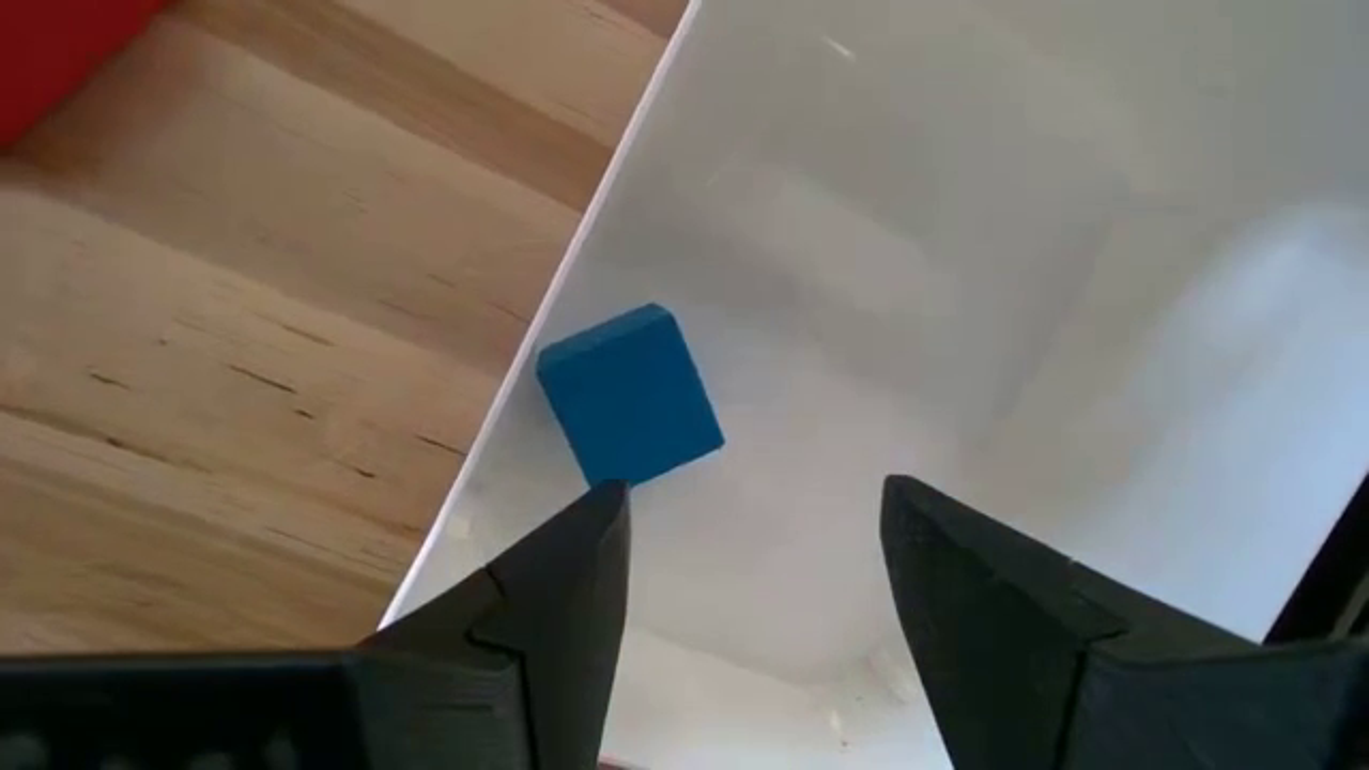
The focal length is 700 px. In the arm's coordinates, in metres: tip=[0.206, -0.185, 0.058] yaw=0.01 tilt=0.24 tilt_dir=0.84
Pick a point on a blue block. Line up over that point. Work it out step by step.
Blue block: pixel (621, 381)
Going straight down, the gripper lands at: (716, 440)
Offset right in the picture ≈ -0.020 m
Offset up in the picture ≈ 0.013 m
Picture right, in the arm's axes = (cos(yaw), sin(yaw)) = (cos(0.01), sin(0.01)) = (1.000, 0.010)
Picture up, in the arm's axes = (-sin(yaw), cos(yaw)) = (-0.010, 1.000)
Move = offset right * picture right + offset up * picture up = -0.020 * (1.000, 0.010) + 0.013 * (-0.010, 1.000) = (-0.020, 0.013) m
New position = tip + move = (0.206, -0.185) + (-0.020, 0.013) = (0.186, -0.172) m
Distance to move = sqrt((-0.020)^2 + 0.013^2) = 0.024 m
Lined up before moving (within 0.02 m)? 0.024 >= 0.02, so no
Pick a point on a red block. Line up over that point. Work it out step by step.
Red block: pixel (58, 33)
Going straight down, the gripper lands at: (716, 440)
Offset right in the picture ≈ -0.120 m
Offset up in the picture ≈ 0.078 m
Picture right, in the arm's axes = (cos(yaw), sin(yaw)) = (cos(0.01), sin(0.01)) = (1.000, 0.010)
Picture up, in the arm's axes = (-sin(yaw), cos(yaw)) = (-0.010, 1.000)
Move = offset right * picture right + offset up * picture up = -0.120 * (1.000, 0.010) + 0.078 * (-0.010, 1.000) = (-0.121, 0.077) m
New position = tip + move = (0.206, -0.185) + (-0.121, 0.077) = (0.085, -0.108) m
Distance to move = sqrt((-0.121)^2 + 0.077^2) = 0.143 m
Lined up before moving (within 0.02 m)? 0.143 >= 0.02, so no
